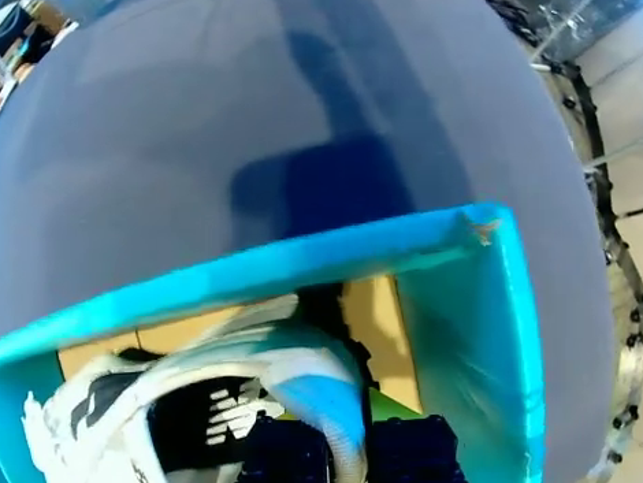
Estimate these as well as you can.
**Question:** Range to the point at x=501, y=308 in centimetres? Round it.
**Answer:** 6 cm.

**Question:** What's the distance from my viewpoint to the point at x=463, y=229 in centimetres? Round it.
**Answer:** 6 cm.

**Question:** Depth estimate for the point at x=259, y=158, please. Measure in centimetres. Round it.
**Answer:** 22 cm.

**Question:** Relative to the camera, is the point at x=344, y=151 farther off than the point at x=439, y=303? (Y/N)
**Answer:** Y.

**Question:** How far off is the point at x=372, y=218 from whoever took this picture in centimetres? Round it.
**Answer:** 21 cm.

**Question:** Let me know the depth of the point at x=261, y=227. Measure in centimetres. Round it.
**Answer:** 21 cm.

